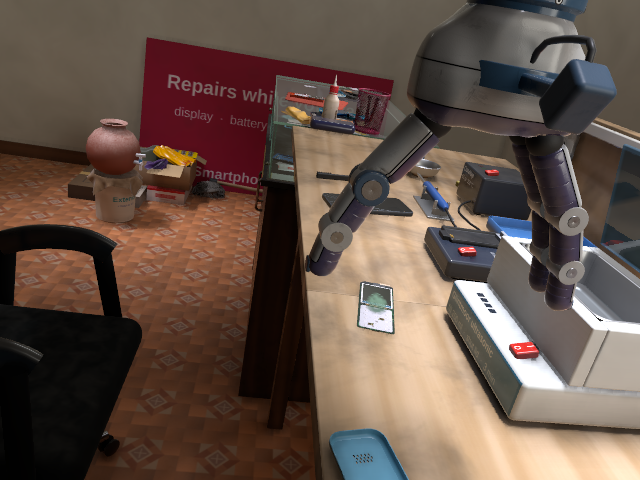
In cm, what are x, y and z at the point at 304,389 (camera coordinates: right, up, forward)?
(-5.3, -51.2, 183.7)

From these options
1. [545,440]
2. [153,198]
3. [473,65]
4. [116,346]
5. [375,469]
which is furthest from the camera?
[153,198]

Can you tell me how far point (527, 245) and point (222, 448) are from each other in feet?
4.29

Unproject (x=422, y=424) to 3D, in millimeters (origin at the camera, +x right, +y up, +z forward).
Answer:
(86, -154, 447)

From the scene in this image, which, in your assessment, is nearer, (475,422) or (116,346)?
(475,422)

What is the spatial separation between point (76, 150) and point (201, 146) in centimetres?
85.6

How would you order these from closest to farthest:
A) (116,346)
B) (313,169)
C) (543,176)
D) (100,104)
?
1. (543,176)
2. (313,169)
3. (116,346)
4. (100,104)

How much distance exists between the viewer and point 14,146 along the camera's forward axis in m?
3.57

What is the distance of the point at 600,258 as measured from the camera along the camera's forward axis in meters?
0.58

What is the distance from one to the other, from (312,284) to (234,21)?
3.11 meters

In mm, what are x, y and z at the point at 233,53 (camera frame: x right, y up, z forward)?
(-551, 1189, 3417)

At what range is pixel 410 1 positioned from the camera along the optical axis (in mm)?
3372

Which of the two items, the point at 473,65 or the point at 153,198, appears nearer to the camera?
the point at 473,65

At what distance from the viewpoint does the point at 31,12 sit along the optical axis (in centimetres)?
325.8

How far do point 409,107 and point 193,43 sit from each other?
1471 mm

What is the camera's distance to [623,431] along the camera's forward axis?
48.5 centimetres

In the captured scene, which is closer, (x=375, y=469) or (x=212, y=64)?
(x=375, y=469)

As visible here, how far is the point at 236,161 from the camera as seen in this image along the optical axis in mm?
3612

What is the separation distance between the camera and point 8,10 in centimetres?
324.6

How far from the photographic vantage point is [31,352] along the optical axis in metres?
0.84

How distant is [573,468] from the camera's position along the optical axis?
0.43 m

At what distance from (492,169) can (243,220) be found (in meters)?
2.36

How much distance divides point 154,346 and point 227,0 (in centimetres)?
228.1
